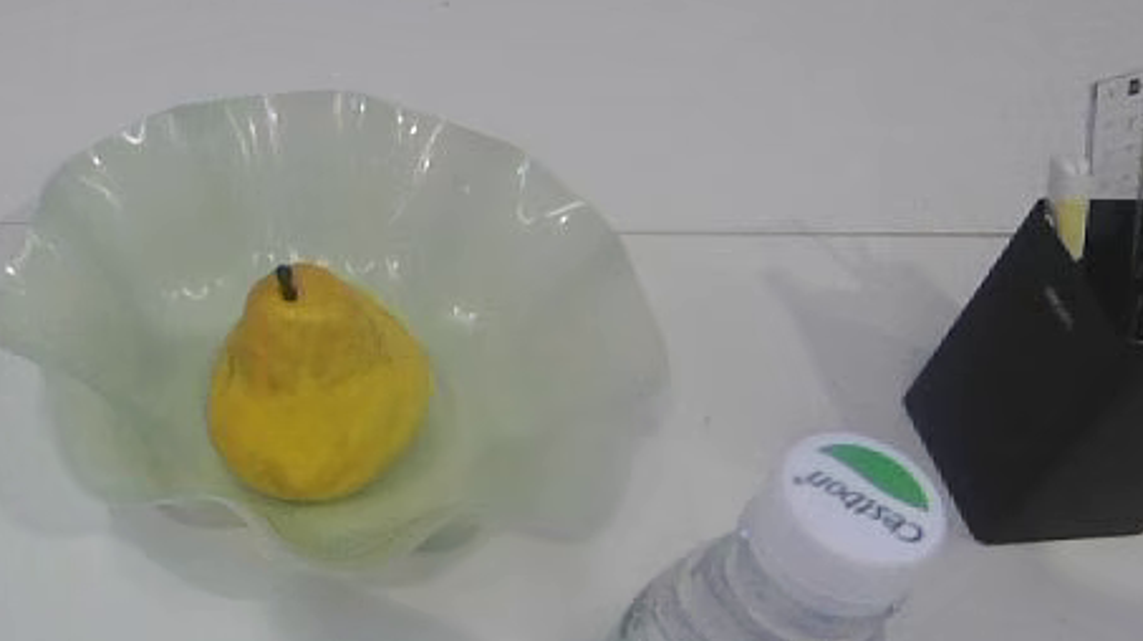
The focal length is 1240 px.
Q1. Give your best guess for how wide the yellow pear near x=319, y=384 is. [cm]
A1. ~6.8 cm

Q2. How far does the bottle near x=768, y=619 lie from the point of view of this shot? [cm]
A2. ~23.7 cm

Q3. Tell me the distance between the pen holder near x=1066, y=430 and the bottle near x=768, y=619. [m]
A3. ~0.231 m

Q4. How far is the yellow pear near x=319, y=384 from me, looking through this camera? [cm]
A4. ~37.4 cm

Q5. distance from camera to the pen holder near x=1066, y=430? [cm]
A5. ~41.2 cm

